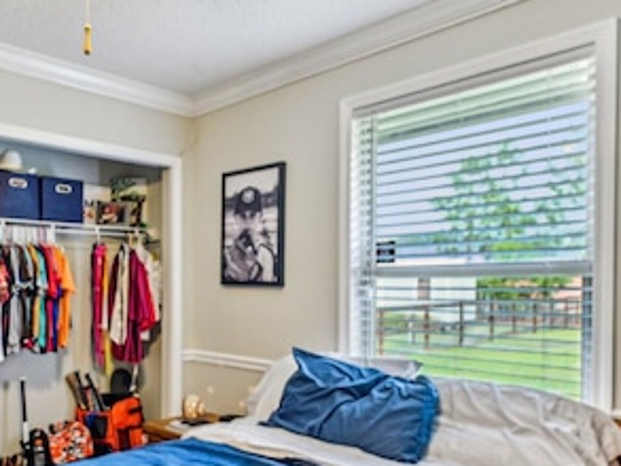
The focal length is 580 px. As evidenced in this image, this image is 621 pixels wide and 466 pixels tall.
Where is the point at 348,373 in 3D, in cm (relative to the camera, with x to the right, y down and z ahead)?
(14, 59, 250)

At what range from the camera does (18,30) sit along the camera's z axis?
2620 millimetres

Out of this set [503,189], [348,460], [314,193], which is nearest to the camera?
[348,460]

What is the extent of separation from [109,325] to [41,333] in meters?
0.55

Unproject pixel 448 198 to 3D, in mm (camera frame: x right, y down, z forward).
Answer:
(567, -142, 2818)

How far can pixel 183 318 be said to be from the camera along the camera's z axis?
3.70 meters

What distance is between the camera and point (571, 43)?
2.53m

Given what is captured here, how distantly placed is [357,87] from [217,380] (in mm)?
1864

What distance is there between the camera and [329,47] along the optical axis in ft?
10.3

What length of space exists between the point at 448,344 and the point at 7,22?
2.49 metres

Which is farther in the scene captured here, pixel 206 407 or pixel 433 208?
pixel 206 407

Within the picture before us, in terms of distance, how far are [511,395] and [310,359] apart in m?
0.78

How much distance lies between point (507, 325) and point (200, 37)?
191cm

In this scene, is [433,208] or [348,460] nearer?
[348,460]

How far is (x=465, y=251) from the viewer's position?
2748 millimetres

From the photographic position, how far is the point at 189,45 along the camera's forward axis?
2.98m

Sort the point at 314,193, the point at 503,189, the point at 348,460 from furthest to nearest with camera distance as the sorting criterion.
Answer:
the point at 314,193, the point at 503,189, the point at 348,460

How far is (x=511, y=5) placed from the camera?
2.69 m

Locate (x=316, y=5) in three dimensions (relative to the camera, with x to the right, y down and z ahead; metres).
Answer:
(0.00, -0.99, 2.71)

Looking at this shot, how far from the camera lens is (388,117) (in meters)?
3.02

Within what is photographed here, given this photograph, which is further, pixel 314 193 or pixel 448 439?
pixel 314 193

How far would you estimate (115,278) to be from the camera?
3.53 metres

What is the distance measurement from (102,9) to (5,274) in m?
1.44
